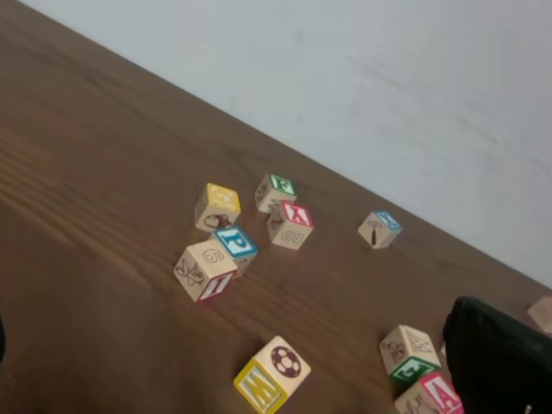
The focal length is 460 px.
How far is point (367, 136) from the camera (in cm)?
60.0
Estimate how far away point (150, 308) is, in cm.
30.7
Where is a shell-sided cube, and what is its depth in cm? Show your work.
Pixel: (290, 223)
Endpoints: (268, 219), (311, 230)
Apparent size = √((311 - 268)² + (230 - 219)²) = 44 px
Real size ≈ 4.3 cm
Depth = focal length × real size / apparent size = 460 × 4.3 / 44 = 45.0 cm
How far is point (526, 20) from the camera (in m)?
0.505
